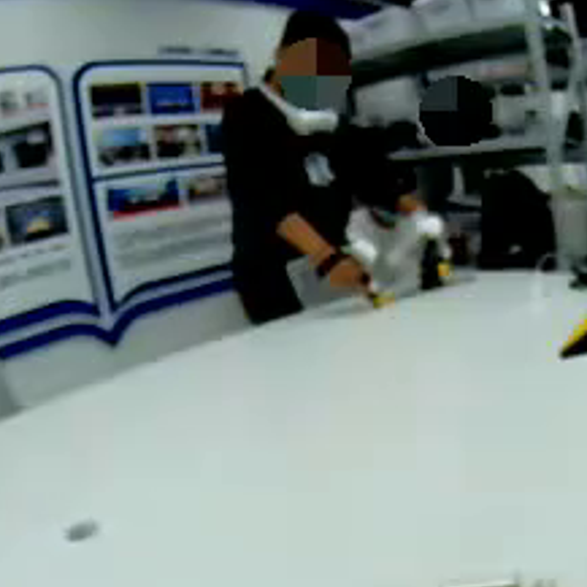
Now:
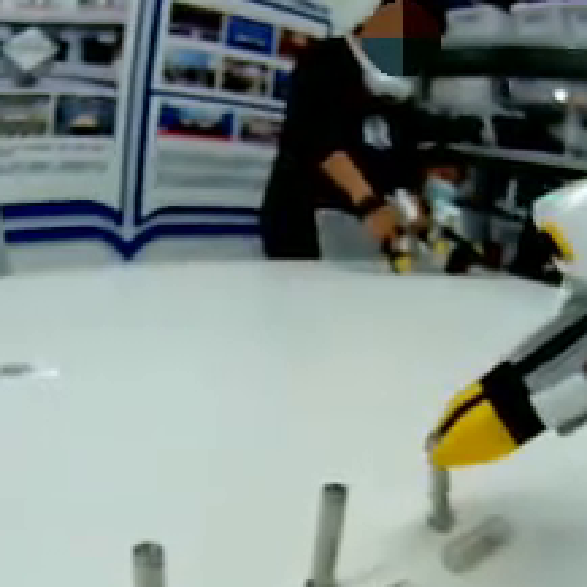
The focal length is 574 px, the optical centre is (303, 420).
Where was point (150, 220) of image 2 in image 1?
[125, 303]
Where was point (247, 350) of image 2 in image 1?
[280, 451]
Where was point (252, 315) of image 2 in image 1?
[268, 405]
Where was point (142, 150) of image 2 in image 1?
[99, 238]
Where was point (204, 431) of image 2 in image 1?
[278, 556]
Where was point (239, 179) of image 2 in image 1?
[199, 241]
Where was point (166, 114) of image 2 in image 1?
[113, 198]
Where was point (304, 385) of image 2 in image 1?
[343, 479]
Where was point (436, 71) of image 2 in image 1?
[357, 83]
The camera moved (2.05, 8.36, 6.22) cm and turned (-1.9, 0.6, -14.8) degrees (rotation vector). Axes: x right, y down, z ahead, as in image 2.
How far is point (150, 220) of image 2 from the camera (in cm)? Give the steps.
Match in image 1: (125, 303)
Lens distortion: too large to triangulate
Depth by eye ≈ 227.4 cm
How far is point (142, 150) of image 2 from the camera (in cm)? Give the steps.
Match in image 1: (99, 238)
Lens distortion: too large to triangulate
Depth by eye ≈ 211.9 cm
